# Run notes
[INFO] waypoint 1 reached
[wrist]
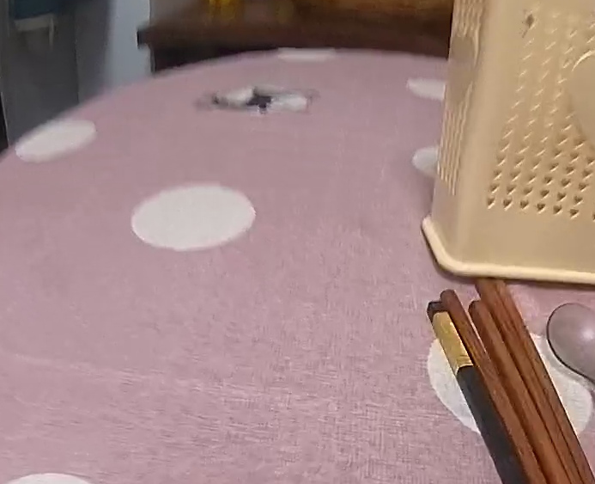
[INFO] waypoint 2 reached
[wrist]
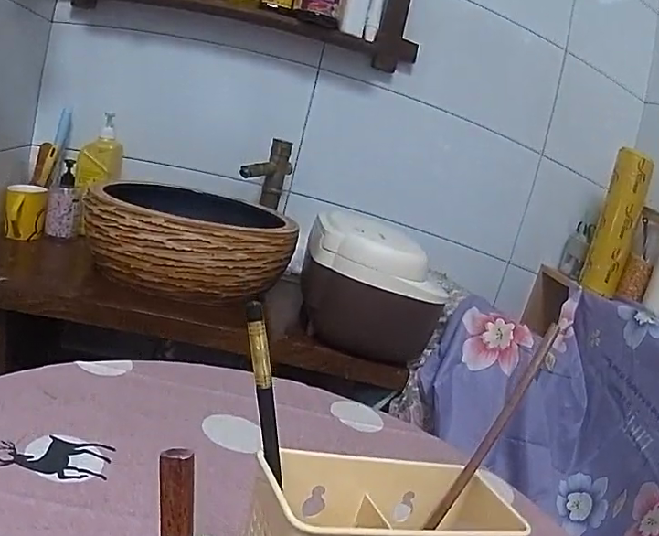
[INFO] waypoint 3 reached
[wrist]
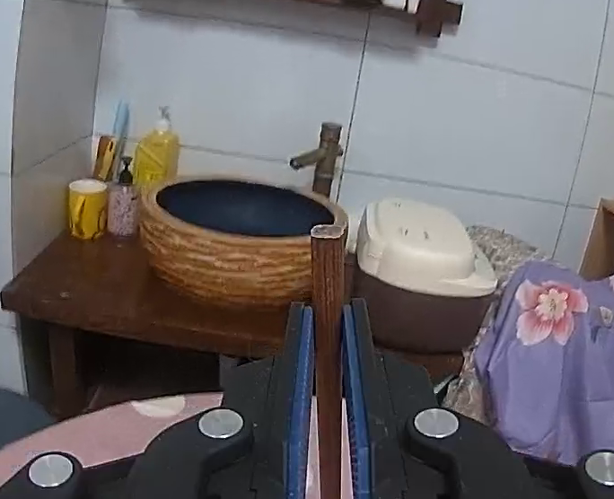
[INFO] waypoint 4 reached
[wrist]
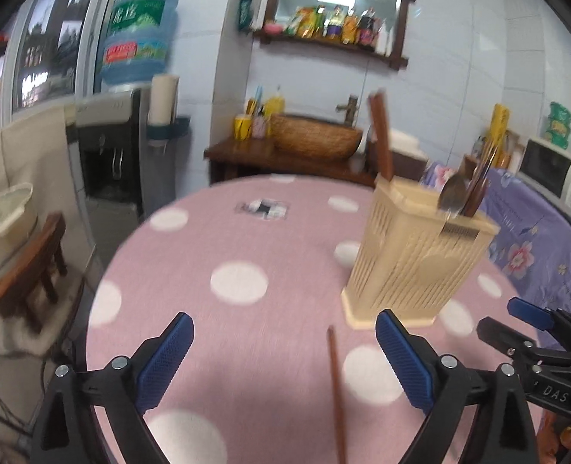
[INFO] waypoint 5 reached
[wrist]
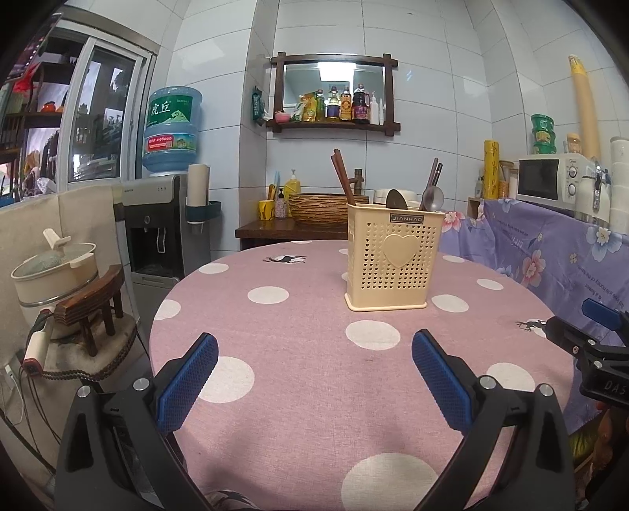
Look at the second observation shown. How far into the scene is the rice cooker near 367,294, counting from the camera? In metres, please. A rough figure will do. 0.84m.
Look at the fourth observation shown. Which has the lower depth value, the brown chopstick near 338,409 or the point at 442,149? The brown chopstick near 338,409.
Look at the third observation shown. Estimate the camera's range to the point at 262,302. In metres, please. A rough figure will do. 0.92m.
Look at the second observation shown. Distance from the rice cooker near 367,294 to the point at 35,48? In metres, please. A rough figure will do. 0.84m.
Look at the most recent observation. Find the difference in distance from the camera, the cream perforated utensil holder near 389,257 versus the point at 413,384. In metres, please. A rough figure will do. 0.12m.
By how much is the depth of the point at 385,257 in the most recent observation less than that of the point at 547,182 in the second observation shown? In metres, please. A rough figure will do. 1.06m.
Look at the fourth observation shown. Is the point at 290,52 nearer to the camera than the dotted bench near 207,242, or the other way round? The dotted bench near 207,242.
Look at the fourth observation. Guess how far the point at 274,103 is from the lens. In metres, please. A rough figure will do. 1.05m.
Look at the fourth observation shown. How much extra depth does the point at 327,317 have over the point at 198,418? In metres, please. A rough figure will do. 0.12m.
